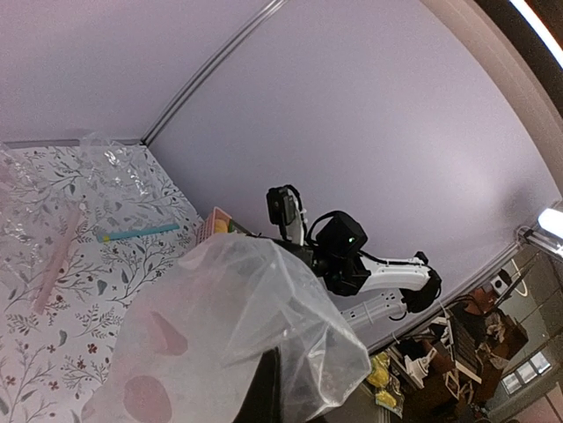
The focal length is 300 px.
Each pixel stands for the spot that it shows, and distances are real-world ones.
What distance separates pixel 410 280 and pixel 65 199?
0.729m

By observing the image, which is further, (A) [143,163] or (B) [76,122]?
(A) [143,163]

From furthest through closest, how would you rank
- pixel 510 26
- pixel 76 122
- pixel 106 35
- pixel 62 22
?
1. pixel 510 26
2. pixel 76 122
3. pixel 106 35
4. pixel 62 22

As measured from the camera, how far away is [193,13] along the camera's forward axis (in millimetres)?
599

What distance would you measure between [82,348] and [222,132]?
704mm

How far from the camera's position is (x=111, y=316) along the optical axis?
16.91 inches

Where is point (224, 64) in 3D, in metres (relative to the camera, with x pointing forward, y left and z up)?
(0.847, 0.167, 0.441)

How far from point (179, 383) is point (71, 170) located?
0.631 meters

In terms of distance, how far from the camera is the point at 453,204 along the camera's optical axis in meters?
0.757

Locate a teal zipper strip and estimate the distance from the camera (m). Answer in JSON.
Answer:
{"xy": [141, 232], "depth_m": 0.628}

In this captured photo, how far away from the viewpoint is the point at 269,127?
849 millimetres

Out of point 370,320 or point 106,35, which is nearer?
point 106,35

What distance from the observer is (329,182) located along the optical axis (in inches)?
32.88

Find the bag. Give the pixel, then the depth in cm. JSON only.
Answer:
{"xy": [229, 335], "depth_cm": 10.9}

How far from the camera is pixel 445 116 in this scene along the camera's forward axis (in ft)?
2.368

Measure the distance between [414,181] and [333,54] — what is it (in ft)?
1.391

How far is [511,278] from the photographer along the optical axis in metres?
0.713

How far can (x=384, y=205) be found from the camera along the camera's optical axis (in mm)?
808

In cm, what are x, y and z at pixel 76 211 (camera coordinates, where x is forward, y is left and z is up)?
(50.5, 40.3, -0.7)
